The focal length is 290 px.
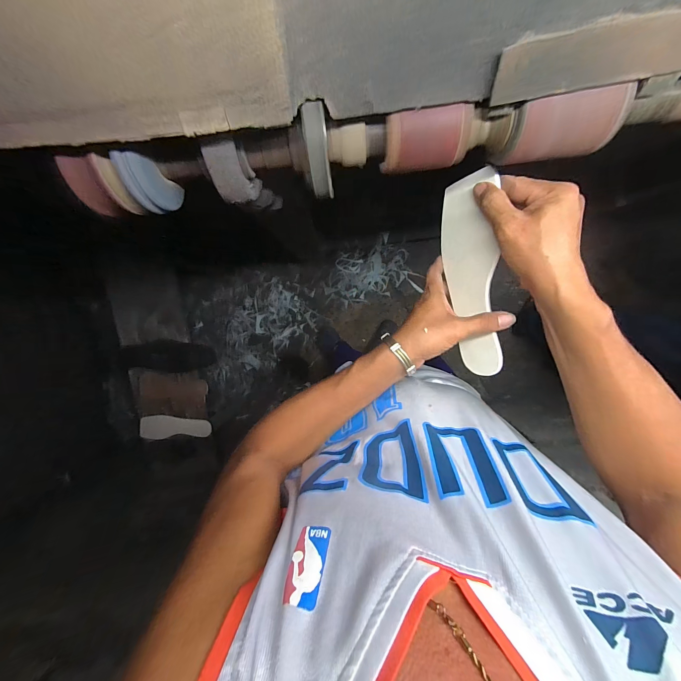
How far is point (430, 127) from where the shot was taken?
0.847 ft

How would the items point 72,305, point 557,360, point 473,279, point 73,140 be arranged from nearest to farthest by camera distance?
point 73,140, point 557,360, point 473,279, point 72,305

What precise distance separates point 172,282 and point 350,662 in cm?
104.9

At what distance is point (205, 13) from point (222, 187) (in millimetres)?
117

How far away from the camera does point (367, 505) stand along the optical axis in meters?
0.255

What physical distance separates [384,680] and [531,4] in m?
0.412

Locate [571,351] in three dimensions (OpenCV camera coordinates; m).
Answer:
(0.240, 0.012, 0.306)

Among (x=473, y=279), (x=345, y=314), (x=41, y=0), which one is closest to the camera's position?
(x=41, y=0)

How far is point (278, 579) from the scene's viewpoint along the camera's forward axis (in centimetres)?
20.8

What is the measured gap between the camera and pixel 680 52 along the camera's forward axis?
9.01 inches

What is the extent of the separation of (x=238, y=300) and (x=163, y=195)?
1148 mm

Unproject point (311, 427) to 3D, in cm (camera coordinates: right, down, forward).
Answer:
(-3.6, 11.0, 37.0)

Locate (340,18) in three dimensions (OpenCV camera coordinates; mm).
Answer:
(0, -211, 193)

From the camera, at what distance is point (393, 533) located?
0.740ft

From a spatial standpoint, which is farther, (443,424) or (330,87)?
(443,424)

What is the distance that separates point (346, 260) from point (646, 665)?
1.370 m

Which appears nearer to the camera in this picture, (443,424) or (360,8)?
(360,8)

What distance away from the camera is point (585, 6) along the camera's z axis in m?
0.201

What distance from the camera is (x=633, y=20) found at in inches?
8.24

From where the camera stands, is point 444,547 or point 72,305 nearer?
point 444,547

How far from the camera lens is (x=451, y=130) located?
26.0 centimetres

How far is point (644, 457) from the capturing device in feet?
0.921

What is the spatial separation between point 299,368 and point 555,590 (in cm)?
137.2
